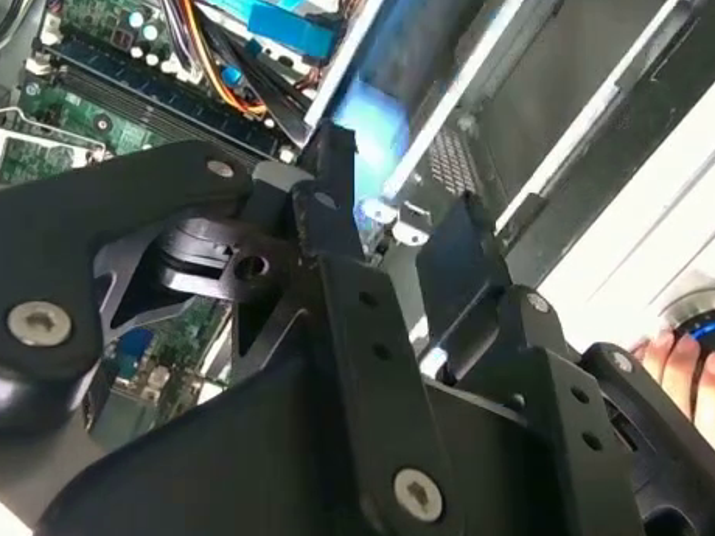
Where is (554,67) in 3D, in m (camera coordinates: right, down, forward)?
(0.096, -0.098, 0.296)

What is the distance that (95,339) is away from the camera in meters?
0.068

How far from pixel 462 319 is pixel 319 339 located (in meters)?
0.052

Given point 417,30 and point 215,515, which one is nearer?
point 215,515

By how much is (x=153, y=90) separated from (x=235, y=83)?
0.051 meters

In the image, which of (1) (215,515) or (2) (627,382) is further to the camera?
(2) (627,382)

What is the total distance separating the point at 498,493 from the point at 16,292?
0.061m

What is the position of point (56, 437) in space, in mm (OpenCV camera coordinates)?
(-32, 18, 66)

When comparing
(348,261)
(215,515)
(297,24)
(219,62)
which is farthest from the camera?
(219,62)

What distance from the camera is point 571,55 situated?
280mm

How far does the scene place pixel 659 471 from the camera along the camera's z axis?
0.340 ft

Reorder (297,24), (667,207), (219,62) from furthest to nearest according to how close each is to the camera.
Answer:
(667,207)
(219,62)
(297,24)

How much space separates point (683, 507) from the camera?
0.098 meters

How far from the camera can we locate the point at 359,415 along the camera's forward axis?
0.070 m

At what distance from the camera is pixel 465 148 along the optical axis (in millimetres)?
344

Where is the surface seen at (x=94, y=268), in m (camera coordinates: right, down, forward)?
(-0.034, 0.000, 0.078)

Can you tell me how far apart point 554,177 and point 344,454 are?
0.559ft

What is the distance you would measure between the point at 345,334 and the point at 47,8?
1.082ft

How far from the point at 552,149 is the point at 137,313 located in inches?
6.12

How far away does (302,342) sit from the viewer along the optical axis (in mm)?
88

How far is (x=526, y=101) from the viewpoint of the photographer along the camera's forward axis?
312 mm

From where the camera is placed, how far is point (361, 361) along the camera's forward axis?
7.7cm
